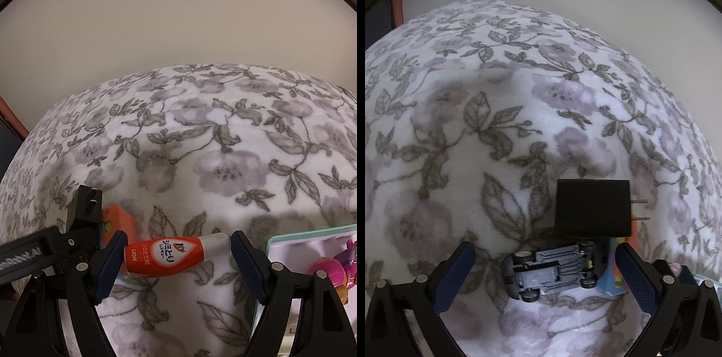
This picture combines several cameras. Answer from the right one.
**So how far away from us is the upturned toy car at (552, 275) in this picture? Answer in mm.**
Maybe 93 mm.

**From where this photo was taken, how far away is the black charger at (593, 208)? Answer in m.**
0.101 m from the camera.

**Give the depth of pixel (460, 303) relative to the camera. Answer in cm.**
Looks like 9.2 cm.

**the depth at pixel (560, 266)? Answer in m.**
That's 0.096 m.

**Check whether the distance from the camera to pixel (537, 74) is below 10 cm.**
Nope.

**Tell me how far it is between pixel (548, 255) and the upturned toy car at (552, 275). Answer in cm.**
It comes to 1.3 cm.

